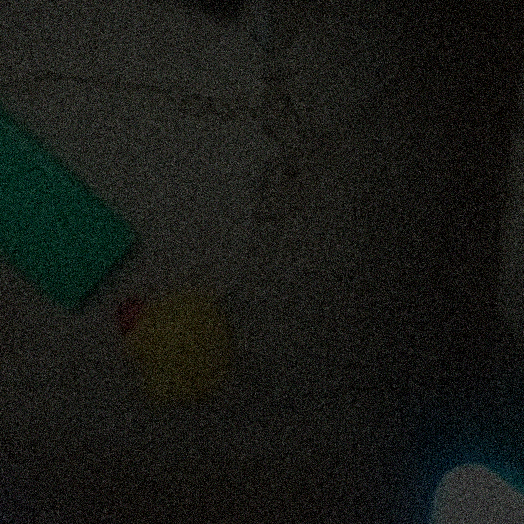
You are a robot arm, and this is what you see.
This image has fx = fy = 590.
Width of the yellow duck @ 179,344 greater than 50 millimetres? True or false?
false
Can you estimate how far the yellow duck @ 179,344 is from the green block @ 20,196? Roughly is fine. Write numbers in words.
fifty-nine millimetres
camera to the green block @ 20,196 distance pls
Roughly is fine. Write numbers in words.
one hundred sixty-two millimetres
